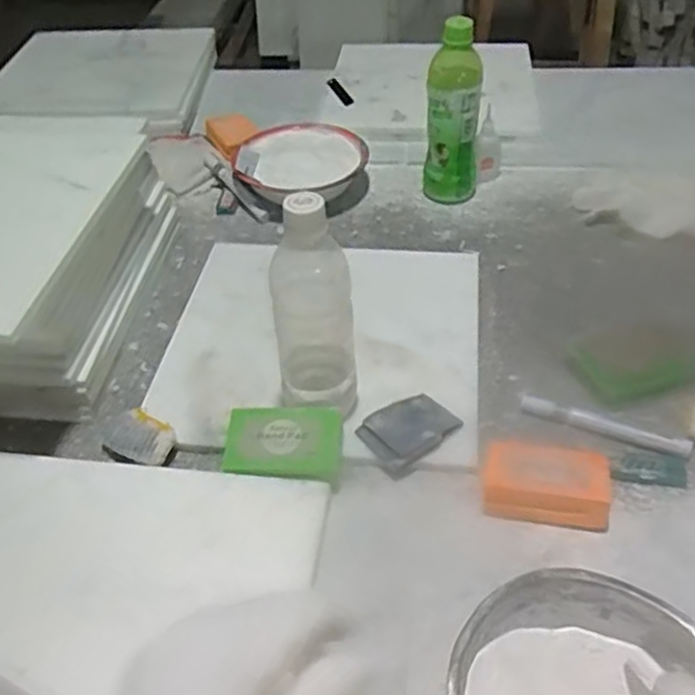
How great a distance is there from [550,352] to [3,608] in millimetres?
512

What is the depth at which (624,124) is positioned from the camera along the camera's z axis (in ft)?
3.383

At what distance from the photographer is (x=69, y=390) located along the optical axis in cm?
64.0

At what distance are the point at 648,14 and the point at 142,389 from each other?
2473 mm

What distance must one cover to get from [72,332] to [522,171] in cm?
60.6

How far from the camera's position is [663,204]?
0.865 meters

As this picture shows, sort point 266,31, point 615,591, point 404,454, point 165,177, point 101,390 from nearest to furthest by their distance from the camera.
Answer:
point 615,591, point 404,454, point 101,390, point 165,177, point 266,31

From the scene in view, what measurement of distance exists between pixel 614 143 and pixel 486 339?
1.482 ft

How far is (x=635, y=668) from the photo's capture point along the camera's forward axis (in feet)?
1.496

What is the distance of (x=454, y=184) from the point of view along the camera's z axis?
2.910 feet

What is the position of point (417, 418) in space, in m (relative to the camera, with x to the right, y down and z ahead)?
(0.060, 0.061, 0.630)

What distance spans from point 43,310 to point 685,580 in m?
0.528

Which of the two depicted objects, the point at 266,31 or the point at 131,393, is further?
the point at 266,31

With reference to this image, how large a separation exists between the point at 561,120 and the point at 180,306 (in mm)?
602

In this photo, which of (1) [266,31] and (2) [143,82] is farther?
(1) [266,31]

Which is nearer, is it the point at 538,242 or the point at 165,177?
the point at 538,242

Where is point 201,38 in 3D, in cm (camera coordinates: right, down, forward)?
(-23.0, -48.5, 117.0)

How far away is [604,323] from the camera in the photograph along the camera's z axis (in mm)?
742

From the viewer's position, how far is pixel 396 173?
3.116 feet

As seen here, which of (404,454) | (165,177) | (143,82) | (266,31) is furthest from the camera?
(266,31)

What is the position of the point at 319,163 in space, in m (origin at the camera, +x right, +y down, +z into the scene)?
(-0.034, -0.219, 0.883)

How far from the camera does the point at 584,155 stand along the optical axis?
0.994 m

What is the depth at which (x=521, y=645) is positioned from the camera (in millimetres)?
460
